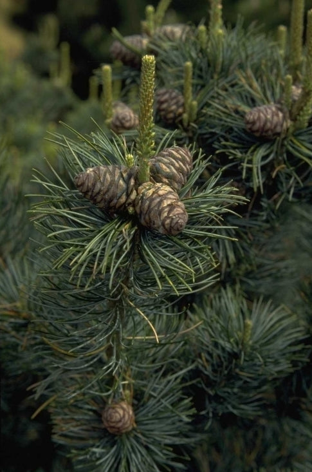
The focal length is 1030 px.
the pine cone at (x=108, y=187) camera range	804mm
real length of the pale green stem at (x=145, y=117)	97mm
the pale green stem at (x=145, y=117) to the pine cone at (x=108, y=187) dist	68mm
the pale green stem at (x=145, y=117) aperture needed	10mm
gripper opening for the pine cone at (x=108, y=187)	35mm
